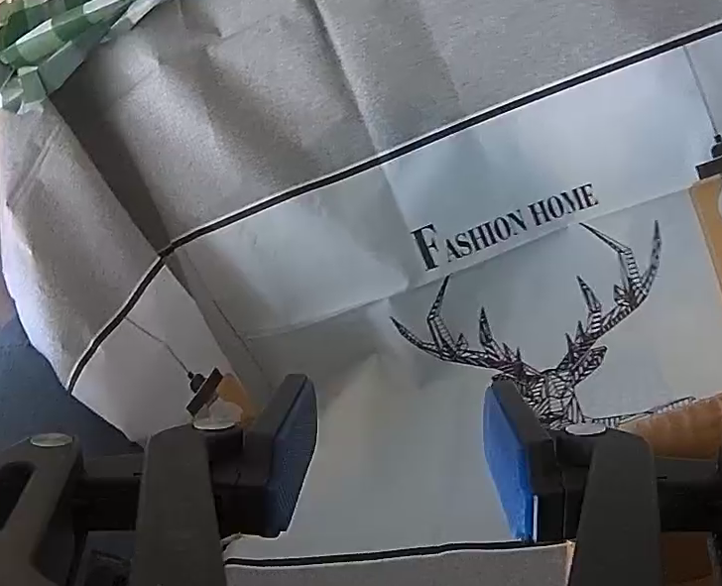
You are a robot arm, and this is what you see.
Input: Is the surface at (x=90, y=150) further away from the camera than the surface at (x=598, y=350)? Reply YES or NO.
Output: YES
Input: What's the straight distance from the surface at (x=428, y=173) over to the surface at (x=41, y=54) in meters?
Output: Approximately 0.302 metres.
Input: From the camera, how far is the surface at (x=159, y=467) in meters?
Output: Close to 0.088 metres.
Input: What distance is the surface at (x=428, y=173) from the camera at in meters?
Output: The depth is 0.501 metres.
